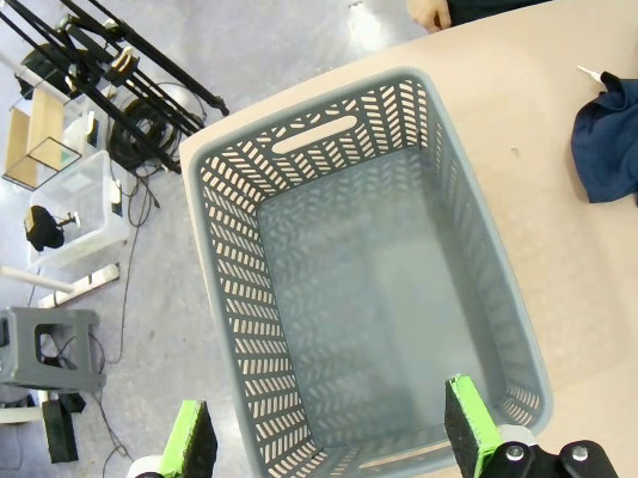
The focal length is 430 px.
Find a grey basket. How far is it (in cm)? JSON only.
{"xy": [232, 279], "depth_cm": 37.3}
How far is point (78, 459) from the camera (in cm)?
151.8
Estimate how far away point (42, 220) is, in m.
1.548
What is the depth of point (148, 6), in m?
1.908
